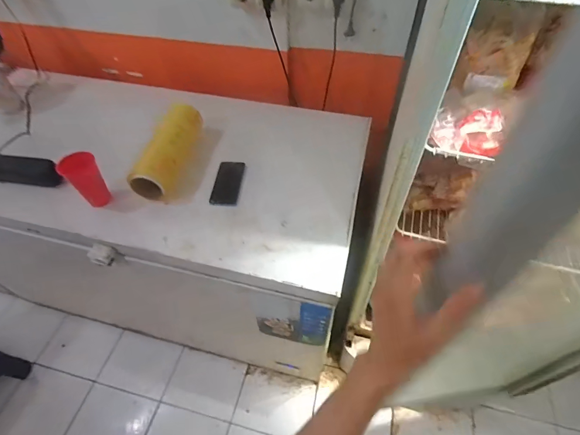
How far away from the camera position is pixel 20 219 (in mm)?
861

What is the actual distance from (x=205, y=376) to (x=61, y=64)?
53.02 inches

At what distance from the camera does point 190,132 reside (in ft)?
3.020

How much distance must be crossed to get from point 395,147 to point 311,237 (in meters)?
0.339

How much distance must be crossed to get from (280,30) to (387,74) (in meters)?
0.363

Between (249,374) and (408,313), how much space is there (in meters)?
1.187

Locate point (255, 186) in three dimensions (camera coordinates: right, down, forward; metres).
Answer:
(-0.093, -0.084, 0.924)

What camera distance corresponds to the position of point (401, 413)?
125.6 cm

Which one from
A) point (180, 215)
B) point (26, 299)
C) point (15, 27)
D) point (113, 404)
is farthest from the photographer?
point (26, 299)

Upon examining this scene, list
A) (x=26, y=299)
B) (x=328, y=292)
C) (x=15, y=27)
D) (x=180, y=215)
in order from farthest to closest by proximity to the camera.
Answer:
1. (x=26, y=299)
2. (x=15, y=27)
3. (x=180, y=215)
4. (x=328, y=292)

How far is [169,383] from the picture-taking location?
1344 millimetres

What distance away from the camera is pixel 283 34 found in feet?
3.536

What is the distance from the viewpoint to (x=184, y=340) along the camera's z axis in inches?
55.73

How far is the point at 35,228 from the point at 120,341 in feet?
2.366

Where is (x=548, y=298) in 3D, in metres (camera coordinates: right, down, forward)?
(0.654, 0.204, 0.858)

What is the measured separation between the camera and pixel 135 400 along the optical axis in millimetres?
1294

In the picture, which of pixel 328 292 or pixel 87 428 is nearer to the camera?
pixel 328 292

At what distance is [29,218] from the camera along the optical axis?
0.863 meters

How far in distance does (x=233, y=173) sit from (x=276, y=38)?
18.59 inches

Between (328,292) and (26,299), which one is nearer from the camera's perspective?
(328,292)

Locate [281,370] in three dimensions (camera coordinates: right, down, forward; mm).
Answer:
(-34, 611, 1354)

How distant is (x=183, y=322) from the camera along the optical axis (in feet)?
4.707

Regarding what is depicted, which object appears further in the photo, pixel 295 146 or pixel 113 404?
pixel 113 404
